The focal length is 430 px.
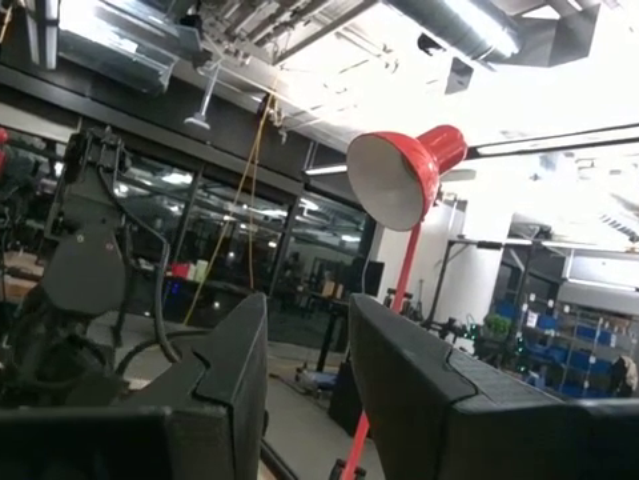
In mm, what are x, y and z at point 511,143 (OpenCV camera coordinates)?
(1540, -780, 3660)

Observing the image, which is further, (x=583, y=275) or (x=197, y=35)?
(x=583, y=275)

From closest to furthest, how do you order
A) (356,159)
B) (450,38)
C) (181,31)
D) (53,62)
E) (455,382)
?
(455,382), (356,159), (450,38), (181,31), (53,62)

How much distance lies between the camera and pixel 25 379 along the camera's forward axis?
1.093 feet

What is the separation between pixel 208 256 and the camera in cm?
475.8

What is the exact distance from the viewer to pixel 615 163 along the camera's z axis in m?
4.041

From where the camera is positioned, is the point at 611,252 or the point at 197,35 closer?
the point at 197,35

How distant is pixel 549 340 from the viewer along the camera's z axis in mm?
5061

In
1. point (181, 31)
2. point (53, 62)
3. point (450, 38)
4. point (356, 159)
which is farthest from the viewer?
point (53, 62)

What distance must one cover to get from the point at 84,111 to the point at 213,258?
81.09 inches

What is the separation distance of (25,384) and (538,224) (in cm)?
562.1

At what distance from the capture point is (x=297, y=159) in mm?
5243

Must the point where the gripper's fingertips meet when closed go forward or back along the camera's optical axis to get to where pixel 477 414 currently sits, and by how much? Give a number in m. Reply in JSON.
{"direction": "back", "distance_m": 0.052}

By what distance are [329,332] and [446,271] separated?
1.470 meters

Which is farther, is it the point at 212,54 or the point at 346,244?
the point at 346,244

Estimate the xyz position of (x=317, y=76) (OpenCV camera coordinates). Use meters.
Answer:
(-0.028, -1.508, 4.022)

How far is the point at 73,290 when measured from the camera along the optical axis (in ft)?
1.052

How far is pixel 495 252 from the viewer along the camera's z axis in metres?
5.080

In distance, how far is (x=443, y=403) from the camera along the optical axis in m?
0.065

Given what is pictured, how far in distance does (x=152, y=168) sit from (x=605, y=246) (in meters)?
5.042

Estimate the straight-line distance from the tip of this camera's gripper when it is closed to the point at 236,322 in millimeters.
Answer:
30

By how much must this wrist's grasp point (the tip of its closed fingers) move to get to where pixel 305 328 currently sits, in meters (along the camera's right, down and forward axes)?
(-0.178, 1.024, 5.037)

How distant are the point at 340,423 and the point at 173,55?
3.504m

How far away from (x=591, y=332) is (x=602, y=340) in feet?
0.391

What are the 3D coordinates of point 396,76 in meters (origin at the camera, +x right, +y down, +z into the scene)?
(0.647, -1.403, 3.801)

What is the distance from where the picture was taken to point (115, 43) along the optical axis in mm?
3850

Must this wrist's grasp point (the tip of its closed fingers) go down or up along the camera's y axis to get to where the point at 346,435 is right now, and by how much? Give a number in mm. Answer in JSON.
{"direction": "down", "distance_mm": 1525}
